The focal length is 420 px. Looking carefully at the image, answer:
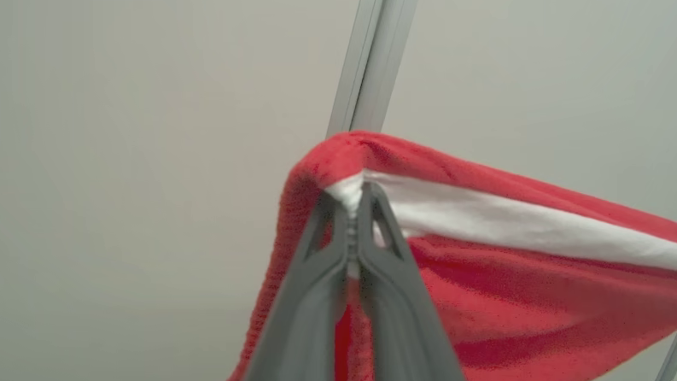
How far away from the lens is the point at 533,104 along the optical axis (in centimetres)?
58.1

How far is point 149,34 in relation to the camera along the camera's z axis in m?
0.38

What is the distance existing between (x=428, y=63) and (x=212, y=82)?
0.25 metres

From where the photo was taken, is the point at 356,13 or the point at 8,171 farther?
the point at 356,13

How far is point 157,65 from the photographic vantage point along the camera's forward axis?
15.48 inches

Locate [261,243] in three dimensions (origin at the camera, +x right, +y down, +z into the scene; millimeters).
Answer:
(-86, 60, 487)

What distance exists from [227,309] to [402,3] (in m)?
0.41

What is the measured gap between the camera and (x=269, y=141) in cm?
45.4

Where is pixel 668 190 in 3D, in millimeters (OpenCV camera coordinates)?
(636, 2, 766)

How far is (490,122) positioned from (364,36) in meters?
0.22

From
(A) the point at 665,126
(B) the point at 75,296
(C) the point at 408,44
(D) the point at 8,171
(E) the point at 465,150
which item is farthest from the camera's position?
(A) the point at 665,126

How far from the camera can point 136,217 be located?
0.43 metres

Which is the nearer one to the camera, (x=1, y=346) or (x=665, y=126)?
(x=1, y=346)

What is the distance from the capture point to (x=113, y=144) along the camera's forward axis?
1.313ft

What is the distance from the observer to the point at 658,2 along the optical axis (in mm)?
617

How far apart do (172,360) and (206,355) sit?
0.120 feet

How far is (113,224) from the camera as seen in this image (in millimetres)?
422
